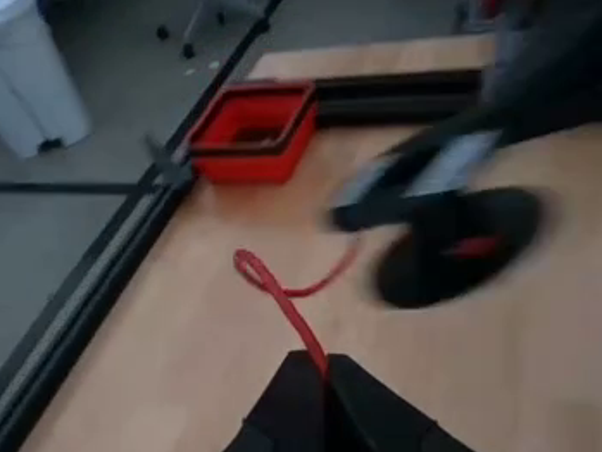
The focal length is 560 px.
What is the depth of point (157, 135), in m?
2.31
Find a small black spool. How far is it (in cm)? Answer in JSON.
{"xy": [425, 276], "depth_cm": 16.8}
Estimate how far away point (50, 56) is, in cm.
225.2
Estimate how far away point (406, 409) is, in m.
0.08
